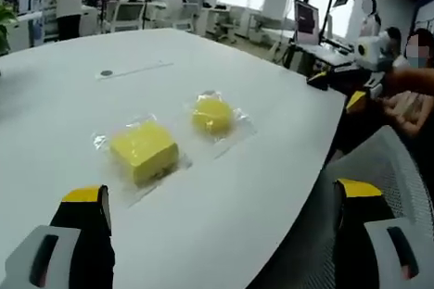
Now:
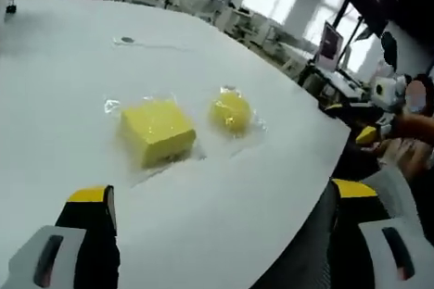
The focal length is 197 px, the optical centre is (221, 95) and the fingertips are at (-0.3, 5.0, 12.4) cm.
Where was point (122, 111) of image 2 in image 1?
[110, 144]
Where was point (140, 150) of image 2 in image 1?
[130, 173]
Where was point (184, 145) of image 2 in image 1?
[171, 159]
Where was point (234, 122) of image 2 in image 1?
[214, 125]
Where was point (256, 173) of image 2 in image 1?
[244, 168]
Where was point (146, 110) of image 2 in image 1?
[130, 137]
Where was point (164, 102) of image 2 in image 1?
[145, 124]
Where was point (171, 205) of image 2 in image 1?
[165, 216]
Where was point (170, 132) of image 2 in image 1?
[151, 152]
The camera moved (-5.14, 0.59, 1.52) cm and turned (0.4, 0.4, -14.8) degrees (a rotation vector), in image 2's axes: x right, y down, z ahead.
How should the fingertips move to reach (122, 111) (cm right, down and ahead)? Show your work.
In image 1: (110, 144)
Lens distortion: too large to triangulate
Depth by eye ~ 23.1 cm
Right of the camera ~ -12.8 cm
Down from the camera ~ 2.1 cm
From the fingertips = (right, down, depth) - fingertips = (-12.8, 2.1, 23.1) - (-0.3, 5.0, 12.4) = (-12.5, -2.9, 10.7) cm
Would the fingertips close on that exact spot? no
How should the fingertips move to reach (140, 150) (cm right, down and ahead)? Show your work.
In image 1: (130, 173)
Lens distortion: too large to triangulate
Depth by eye ~ 21.1 cm
Right of the camera ~ -9.5 cm
Down from the camera ~ 6.4 cm
From the fingertips = (right, down, depth) - fingertips = (-9.5, 6.4, 21.1) - (-0.3, 5.0, 12.4) = (-9.2, 1.4, 8.7) cm
Would the fingertips close on that exact spot? no
